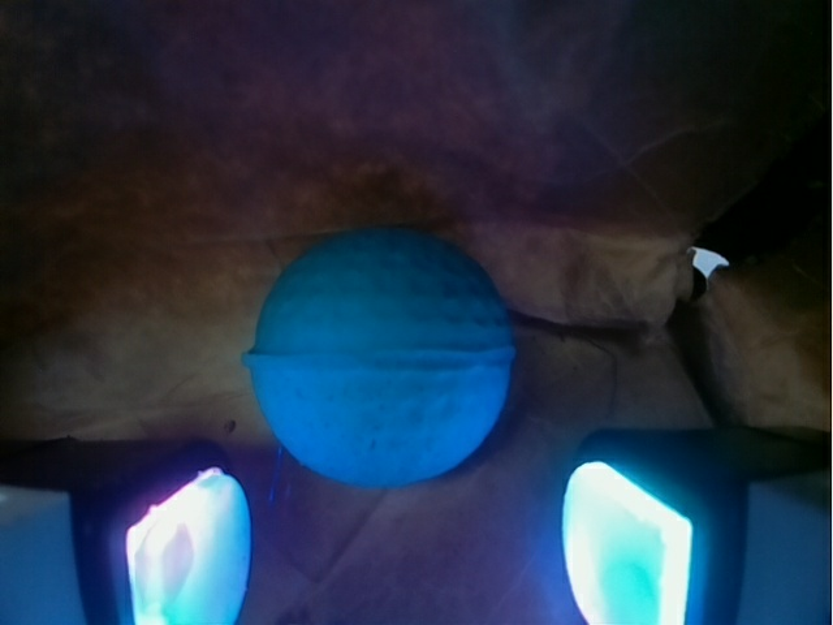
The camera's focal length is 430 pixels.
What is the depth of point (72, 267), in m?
0.073
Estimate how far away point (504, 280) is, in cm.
7.9
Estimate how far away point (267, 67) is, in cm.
5.0
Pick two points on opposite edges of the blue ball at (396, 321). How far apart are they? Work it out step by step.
Actual size ≈ 3.8 cm
Endpoints: (336, 479), (429, 236)
Apparent size = sqrt((429 - 336)^2 + (479 - 236)^2) = 260 px
